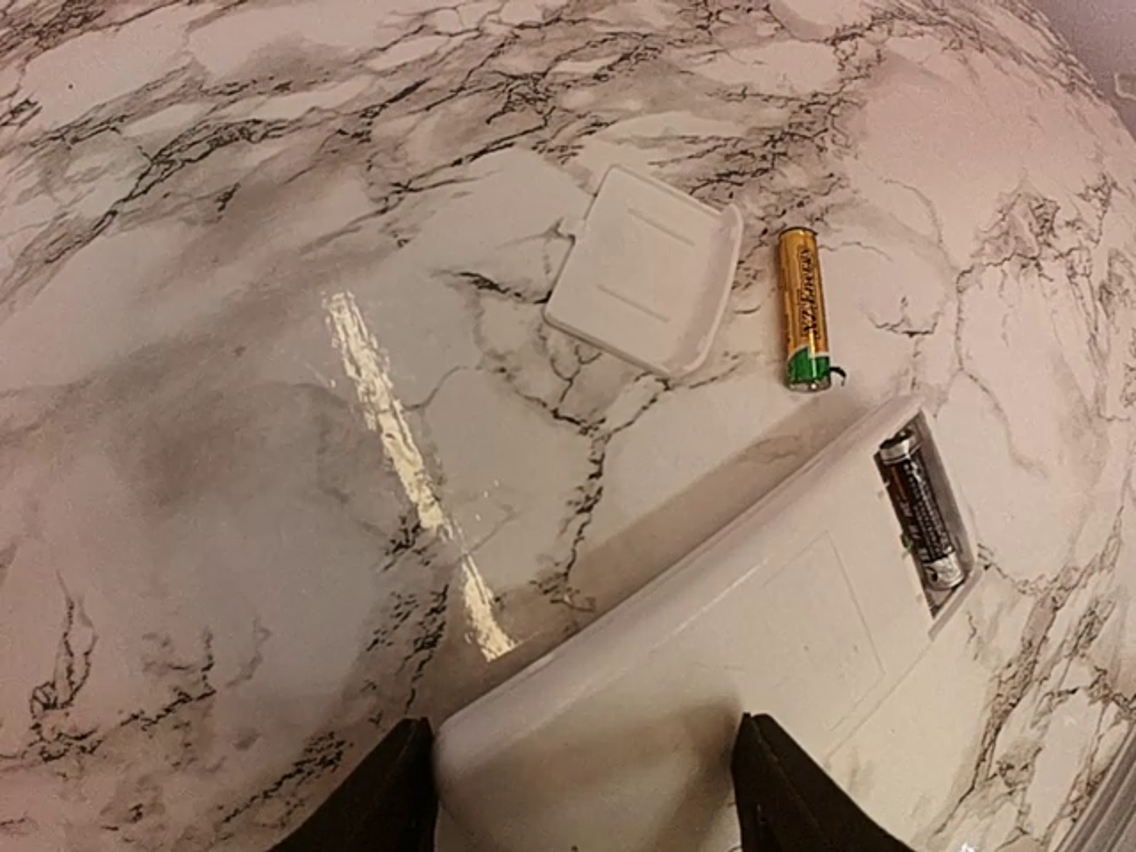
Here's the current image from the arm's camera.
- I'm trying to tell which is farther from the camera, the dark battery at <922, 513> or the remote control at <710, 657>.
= dark battery
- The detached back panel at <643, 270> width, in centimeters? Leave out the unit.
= 3.8
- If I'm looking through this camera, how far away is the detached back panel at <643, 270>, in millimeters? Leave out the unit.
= 132
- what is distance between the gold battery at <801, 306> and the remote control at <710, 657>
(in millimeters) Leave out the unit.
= 86
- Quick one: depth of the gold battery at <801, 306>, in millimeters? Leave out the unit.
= 137
